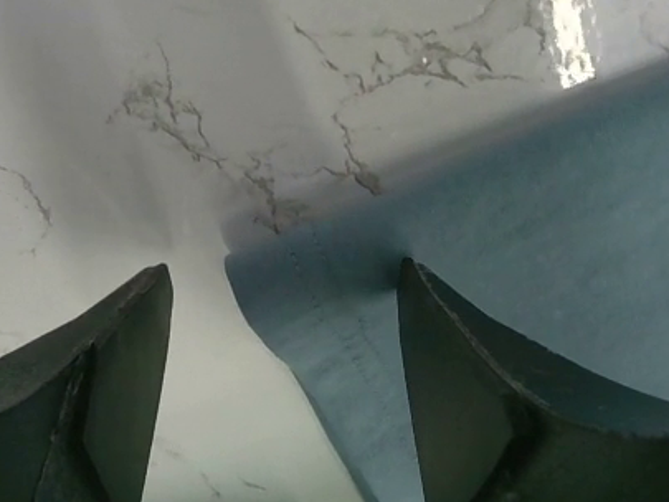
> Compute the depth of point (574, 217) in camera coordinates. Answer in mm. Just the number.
163
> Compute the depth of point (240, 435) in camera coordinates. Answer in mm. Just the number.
197
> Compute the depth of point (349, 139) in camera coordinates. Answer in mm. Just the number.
147
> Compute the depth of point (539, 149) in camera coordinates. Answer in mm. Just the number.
153
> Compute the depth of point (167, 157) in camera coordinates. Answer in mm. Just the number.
145
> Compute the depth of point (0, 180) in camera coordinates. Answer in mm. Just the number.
143
